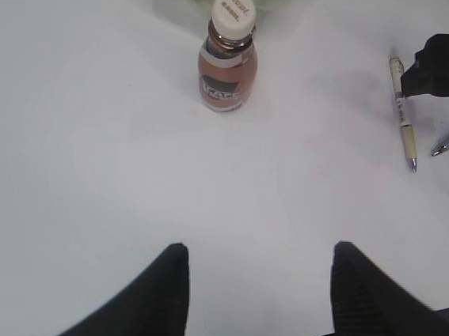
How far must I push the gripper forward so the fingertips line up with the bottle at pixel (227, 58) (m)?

0.23 m

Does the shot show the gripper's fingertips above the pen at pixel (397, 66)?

no

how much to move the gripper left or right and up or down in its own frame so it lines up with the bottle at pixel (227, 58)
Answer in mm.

26 mm to the left and 42 mm up

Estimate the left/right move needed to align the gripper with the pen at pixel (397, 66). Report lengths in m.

0.17 m to the right

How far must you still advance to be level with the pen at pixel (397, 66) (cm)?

38 cm

